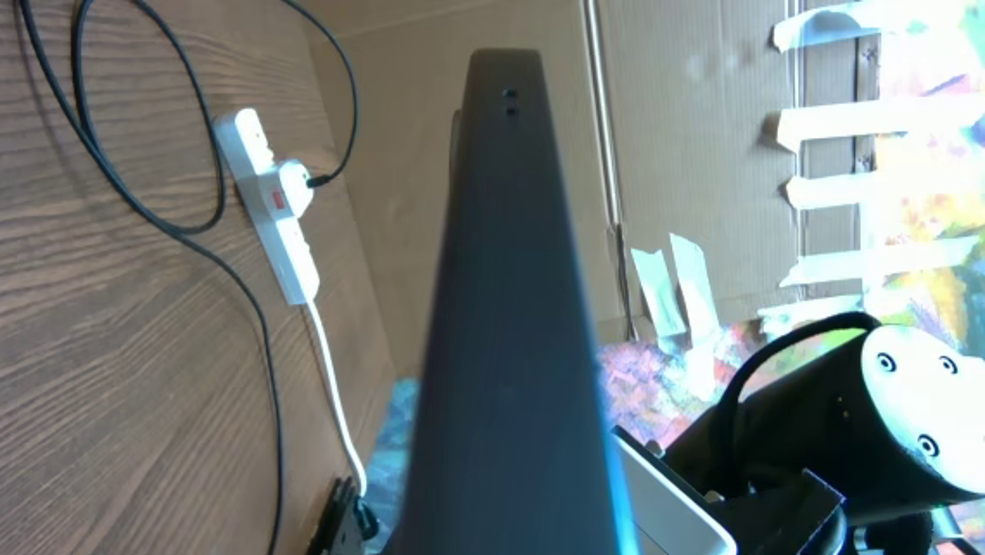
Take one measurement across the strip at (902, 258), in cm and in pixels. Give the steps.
Actual size ~ 31.0 cm
Opposite edges: (790, 272), (970, 250)
Size in pixels = sqrt((970 - 790)**2 + (272 - 250)**2) = 181 px
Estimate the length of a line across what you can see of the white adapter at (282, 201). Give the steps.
Actual size ~ 20.1 cm
Opposite edges: (242, 110), (319, 286)
Size in pixels = sqrt((319 - 242)**2 + (286 - 110)**2) = 192 px
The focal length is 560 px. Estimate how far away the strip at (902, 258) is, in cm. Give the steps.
Depth = focal length * actual size / size in pixels = 560 * 31.0 / 181 = 95.9 cm
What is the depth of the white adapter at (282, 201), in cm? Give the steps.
Depth = focal length * actual size / size in pixels = 560 * 20.1 / 192 = 58.6 cm
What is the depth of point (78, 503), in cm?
29.8
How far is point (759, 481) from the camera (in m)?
0.202
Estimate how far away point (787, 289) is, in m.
1.002
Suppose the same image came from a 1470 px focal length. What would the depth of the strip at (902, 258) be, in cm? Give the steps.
Depth = focal length * actual size / size in pixels = 1470 * 31.0 / 181 = 251.8 cm
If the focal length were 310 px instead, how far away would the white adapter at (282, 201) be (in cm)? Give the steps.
Depth = focal length * actual size / size in pixels = 310 * 20.1 / 192 = 32.5 cm
